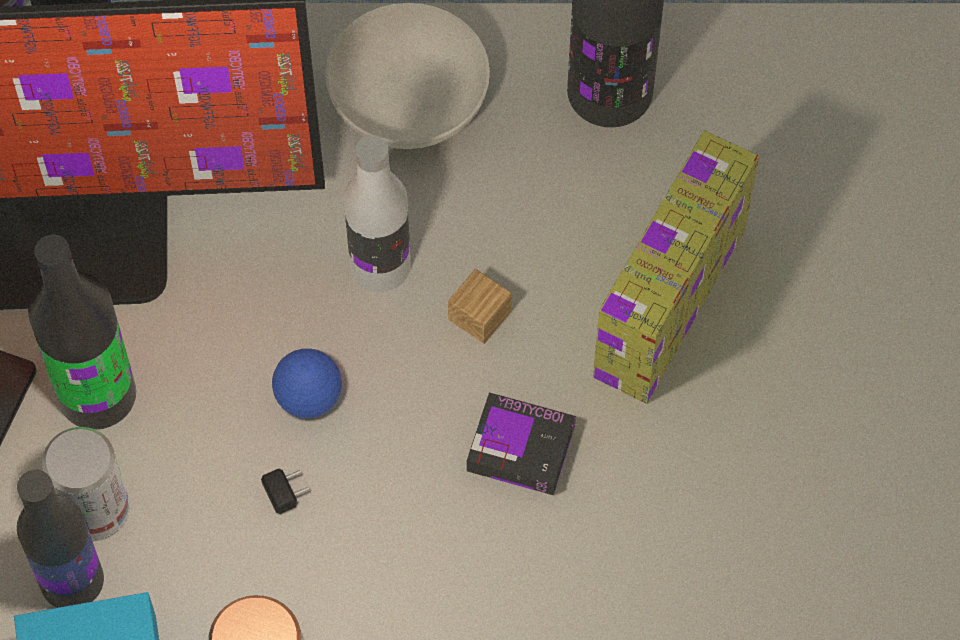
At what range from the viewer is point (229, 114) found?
2.44 meters

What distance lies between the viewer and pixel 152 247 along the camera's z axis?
8.579ft

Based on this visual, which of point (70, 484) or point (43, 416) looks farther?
point (43, 416)

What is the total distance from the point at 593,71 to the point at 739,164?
19.5 cm

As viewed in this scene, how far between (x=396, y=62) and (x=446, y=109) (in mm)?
76

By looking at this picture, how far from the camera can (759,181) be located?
104.70 inches

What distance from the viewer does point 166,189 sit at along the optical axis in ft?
8.39

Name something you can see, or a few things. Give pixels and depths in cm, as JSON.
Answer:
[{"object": "box", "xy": [674, 266], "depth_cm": 244.8}, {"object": "cube", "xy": [479, 306], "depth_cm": 254.9}]

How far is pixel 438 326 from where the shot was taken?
101.91 inches

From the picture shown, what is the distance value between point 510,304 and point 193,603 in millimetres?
422

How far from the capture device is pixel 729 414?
8.358ft

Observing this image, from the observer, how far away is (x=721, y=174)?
249.1cm

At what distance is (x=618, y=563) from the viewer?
2481 mm

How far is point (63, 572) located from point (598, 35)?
71.6 centimetres

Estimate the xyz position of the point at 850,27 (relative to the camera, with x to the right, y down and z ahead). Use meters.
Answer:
(0.383, -0.302, 2.739)

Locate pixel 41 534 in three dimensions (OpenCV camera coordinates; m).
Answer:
(-0.383, 0.187, 2.315)

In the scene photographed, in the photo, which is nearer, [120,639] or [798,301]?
[120,639]
